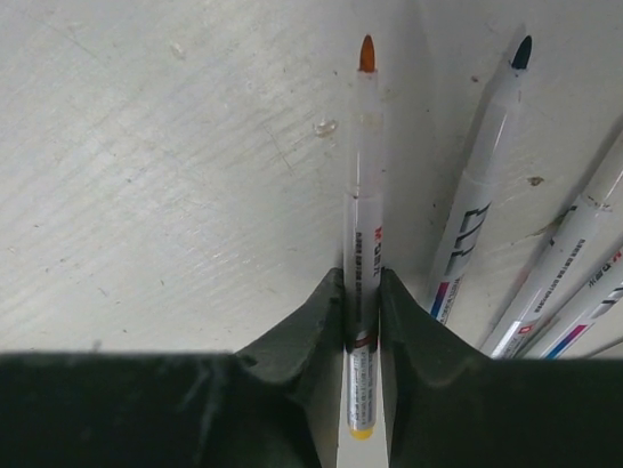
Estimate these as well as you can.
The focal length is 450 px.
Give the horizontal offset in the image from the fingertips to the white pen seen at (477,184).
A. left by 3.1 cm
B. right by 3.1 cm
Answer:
B.
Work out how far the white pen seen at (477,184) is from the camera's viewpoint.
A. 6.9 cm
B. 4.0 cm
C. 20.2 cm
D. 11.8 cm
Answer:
D.
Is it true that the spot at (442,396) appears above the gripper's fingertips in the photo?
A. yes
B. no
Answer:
B.
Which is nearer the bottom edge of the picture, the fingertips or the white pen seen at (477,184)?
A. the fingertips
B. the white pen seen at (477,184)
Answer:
A.
